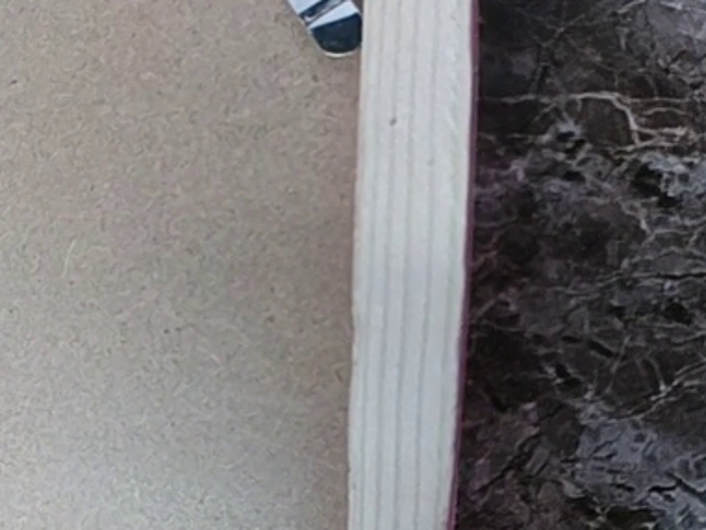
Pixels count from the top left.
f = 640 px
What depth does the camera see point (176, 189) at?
approx. 4.0in

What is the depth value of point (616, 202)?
approx. 3.6in

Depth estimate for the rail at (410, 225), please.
approx. 3.1in

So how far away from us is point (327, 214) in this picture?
approx. 3.8in

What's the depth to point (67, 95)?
approx. 4.2in

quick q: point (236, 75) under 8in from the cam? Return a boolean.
true

